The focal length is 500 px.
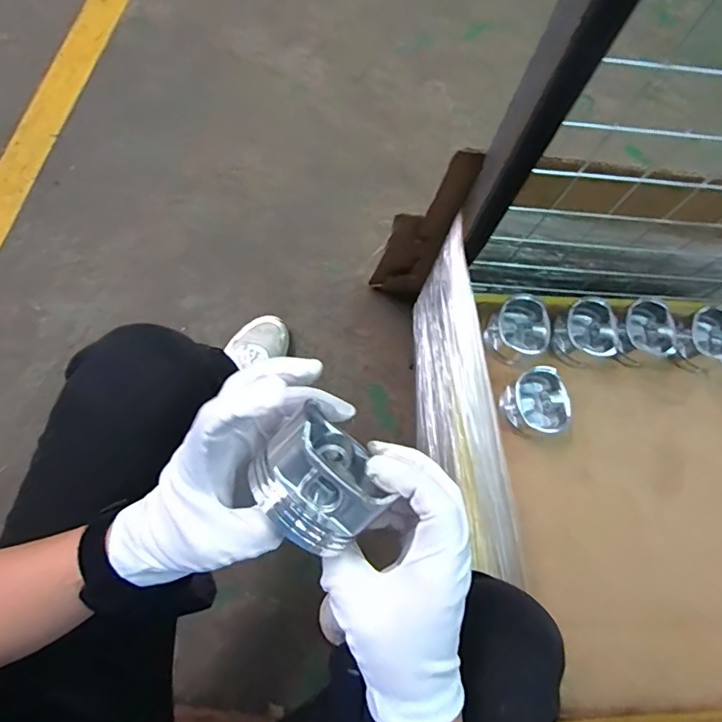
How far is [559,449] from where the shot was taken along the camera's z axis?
61.4 cm

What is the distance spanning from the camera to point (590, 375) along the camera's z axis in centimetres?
63.0

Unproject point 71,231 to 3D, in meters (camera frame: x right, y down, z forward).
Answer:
(-0.521, -0.233, 0.899)

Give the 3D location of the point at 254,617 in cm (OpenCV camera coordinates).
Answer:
(-15.9, 38.3, 74.5)

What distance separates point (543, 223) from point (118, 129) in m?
0.875

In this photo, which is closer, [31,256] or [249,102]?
[31,256]

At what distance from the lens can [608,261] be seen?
0.611 meters

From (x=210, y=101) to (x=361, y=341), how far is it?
0.639 m

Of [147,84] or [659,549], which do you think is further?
[147,84]

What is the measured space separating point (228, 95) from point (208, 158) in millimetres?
188

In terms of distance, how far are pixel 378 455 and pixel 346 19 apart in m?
1.223

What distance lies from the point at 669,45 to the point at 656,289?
2.971ft

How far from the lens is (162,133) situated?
1023 millimetres

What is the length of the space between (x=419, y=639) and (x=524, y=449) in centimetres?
39.1

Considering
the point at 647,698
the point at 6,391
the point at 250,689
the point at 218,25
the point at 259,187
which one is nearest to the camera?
the point at 647,698

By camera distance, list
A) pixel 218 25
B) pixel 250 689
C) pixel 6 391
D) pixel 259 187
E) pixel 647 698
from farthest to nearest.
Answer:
pixel 218 25 → pixel 259 187 → pixel 6 391 → pixel 250 689 → pixel 647 698

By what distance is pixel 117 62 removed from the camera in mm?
1048

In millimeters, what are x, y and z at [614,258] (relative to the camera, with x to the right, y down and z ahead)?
(306, -124, 602)

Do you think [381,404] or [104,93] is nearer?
[381,404]

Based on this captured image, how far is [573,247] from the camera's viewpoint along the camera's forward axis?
0.586 metres

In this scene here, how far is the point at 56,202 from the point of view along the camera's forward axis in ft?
2.981

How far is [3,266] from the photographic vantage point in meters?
0.875

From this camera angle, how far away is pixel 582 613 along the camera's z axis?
56.2 centimetres
